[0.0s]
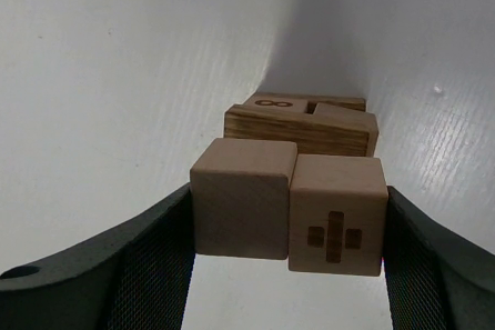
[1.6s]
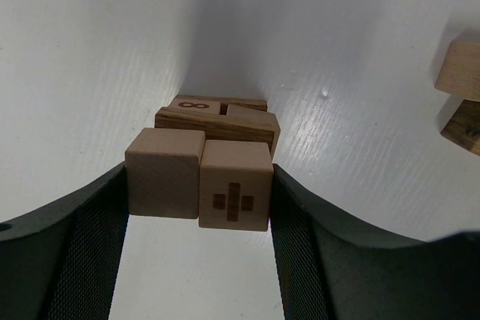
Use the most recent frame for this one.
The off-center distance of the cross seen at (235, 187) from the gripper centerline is 0.015 m right.
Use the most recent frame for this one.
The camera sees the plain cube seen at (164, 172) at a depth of 0.132 m.
